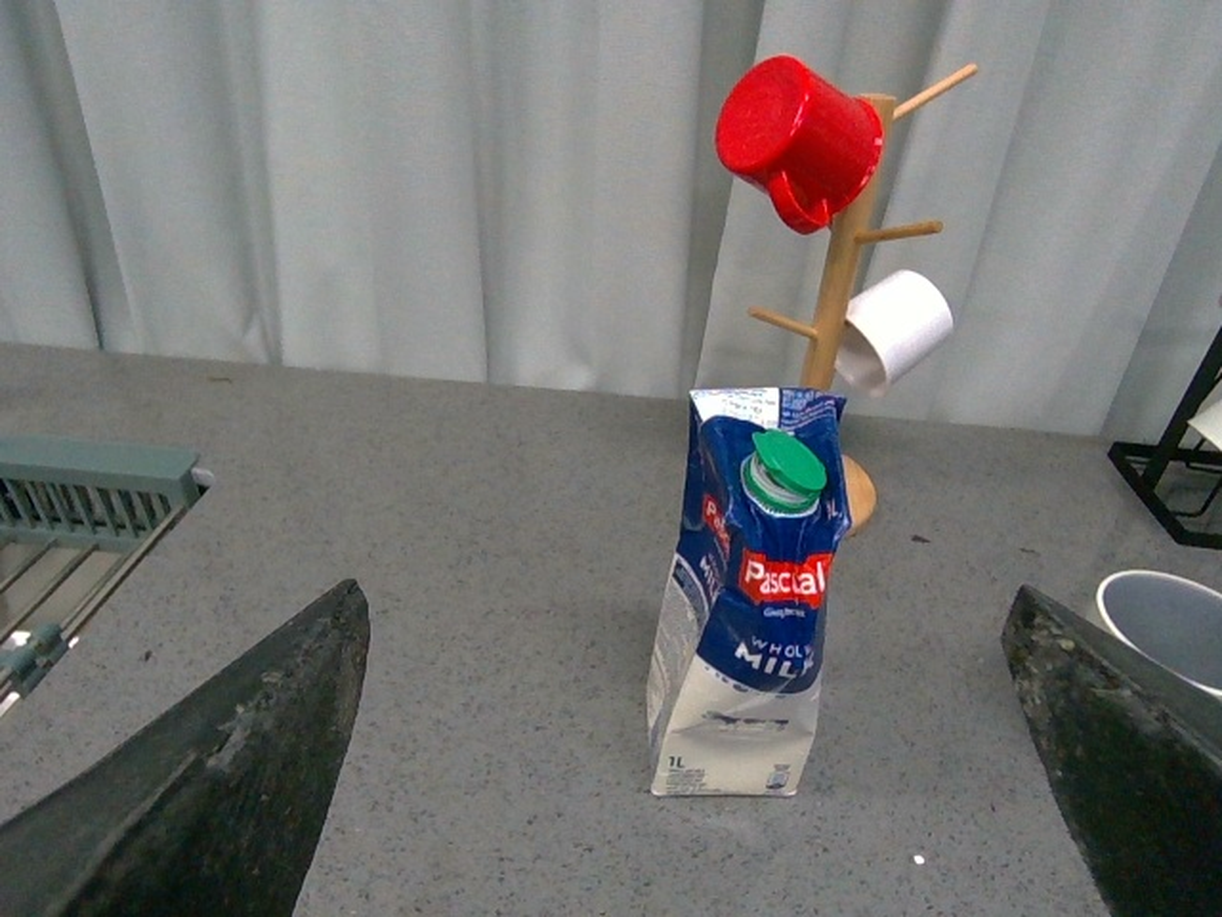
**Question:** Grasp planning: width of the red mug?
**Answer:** 9.1cm

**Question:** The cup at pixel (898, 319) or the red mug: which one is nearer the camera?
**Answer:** The red mug

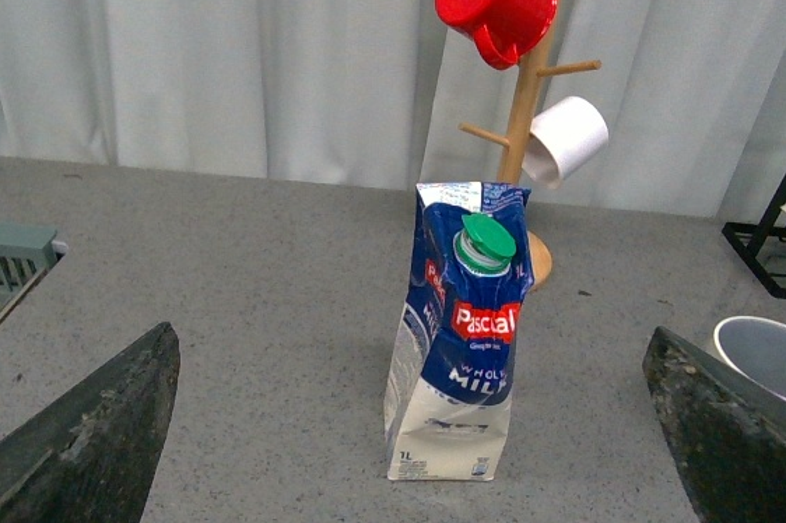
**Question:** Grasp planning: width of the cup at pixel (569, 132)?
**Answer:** 8.8cm

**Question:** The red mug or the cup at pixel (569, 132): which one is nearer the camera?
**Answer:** The red mug

